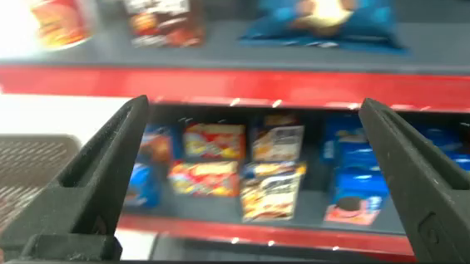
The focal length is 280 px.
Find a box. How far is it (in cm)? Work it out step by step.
Location: (278, 131)
Edge pixels: (252, 138), (302, 138)
Apparent size = 302 − 252 = 50 px
Real size ≈ 11.0 cm
Depth = focal length × real size ÷ apparent size = 280 × 11.0 ÷ 50 = 61.6 cm
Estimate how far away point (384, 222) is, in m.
0.599
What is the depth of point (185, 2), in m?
0.324
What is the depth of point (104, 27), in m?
0.411
